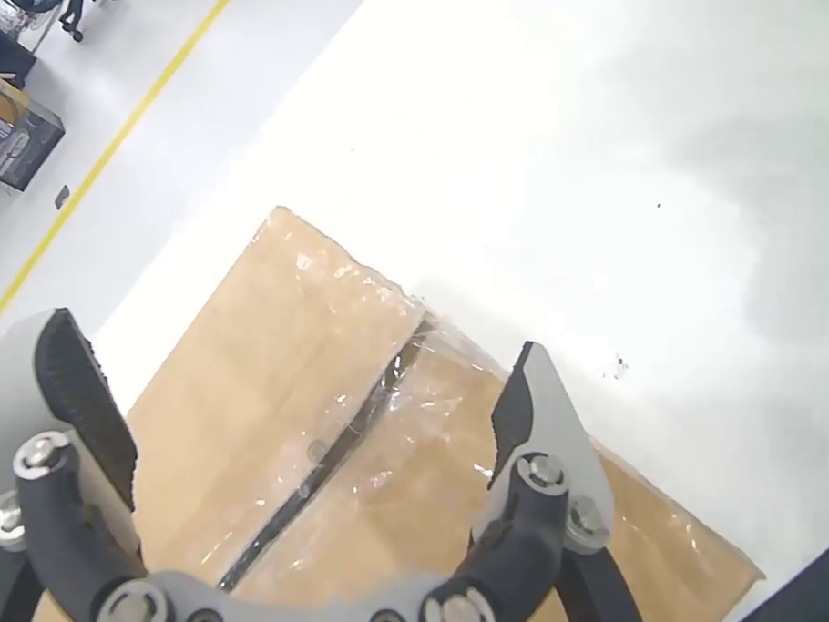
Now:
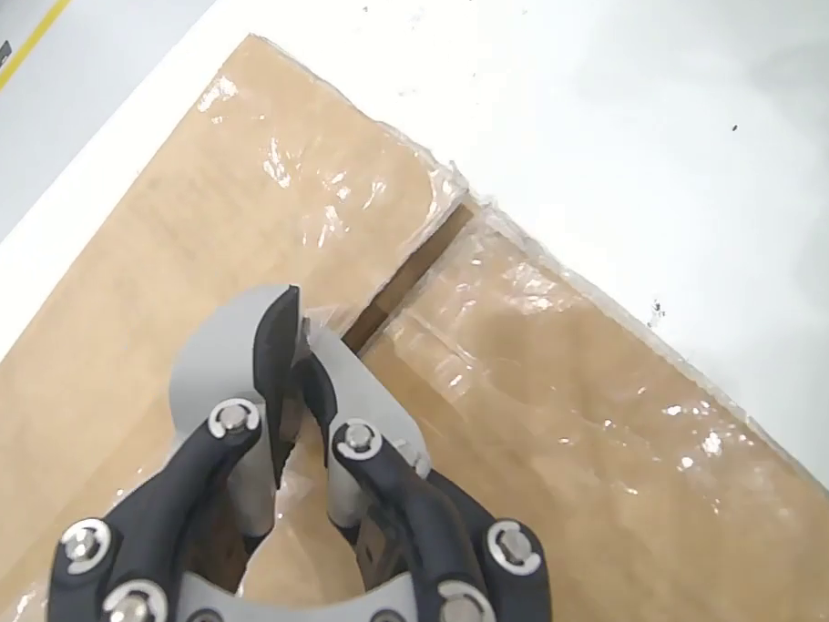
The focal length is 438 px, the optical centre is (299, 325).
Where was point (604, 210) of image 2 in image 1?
[562, 286]
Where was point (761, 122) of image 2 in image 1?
[681, 197]
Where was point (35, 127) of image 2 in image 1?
[91, 254]
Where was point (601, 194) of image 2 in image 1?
[558, 274]
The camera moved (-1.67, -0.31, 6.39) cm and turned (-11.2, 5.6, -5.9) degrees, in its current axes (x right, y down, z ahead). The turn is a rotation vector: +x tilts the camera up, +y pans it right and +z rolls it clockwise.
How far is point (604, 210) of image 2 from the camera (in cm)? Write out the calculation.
Same point in image 1: (562, 286)
Lens distortion: too large to triangulate
Depth ~ 24.9 cm
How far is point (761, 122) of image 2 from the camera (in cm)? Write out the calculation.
Same point in image 1: (681, 197)
Lens distortion: too large to triangulate
Depth ~ 21.9 cm
